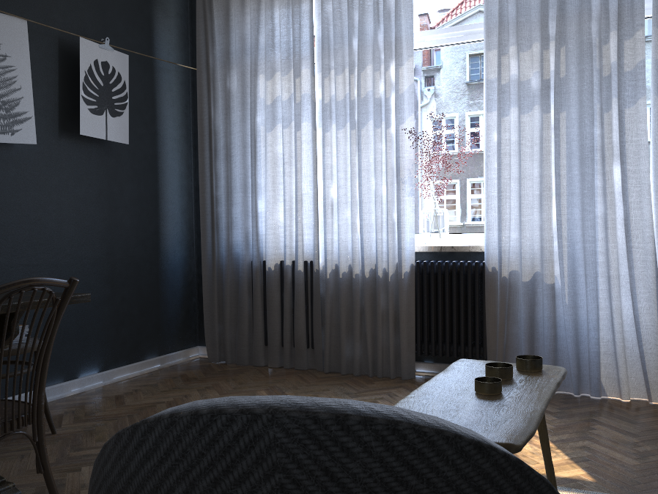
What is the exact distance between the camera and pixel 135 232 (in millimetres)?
4376

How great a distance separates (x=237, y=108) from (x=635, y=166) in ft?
8.46

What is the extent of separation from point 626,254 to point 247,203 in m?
2.45

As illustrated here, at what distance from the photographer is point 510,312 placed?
379cm

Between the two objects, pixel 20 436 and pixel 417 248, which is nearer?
pixel 20 436

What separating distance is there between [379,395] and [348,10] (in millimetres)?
2385

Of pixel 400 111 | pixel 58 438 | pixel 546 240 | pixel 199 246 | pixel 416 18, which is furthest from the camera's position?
pixel 199 246

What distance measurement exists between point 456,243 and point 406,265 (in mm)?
467

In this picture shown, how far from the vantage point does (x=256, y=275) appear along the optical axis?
452 centimetres

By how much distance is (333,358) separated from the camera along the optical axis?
14.1 feet

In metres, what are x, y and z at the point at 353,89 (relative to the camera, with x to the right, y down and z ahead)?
(0.16, -1.00, 4.14)

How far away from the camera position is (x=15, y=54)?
3443 mm

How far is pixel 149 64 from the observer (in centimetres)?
452

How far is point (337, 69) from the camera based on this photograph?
4177mm

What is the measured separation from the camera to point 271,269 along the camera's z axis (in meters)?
4.46

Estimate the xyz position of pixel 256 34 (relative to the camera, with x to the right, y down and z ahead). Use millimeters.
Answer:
(-493, -1453, 4474)

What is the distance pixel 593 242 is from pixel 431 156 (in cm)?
107

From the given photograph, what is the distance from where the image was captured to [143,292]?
14.6 feet

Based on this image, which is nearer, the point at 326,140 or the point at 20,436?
the point at 20,436

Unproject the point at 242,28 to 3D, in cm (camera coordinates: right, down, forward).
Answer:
(-60, -150, 452)

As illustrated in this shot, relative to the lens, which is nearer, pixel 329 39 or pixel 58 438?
pixel 58 438

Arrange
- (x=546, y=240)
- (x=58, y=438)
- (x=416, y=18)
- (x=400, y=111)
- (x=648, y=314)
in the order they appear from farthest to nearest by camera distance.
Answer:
(x=416, y=18)
(x=400, y=111)
(x=546, y=240)
(x=648, y=314)
(x=58, y=438)

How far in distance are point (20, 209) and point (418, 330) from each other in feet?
7.90
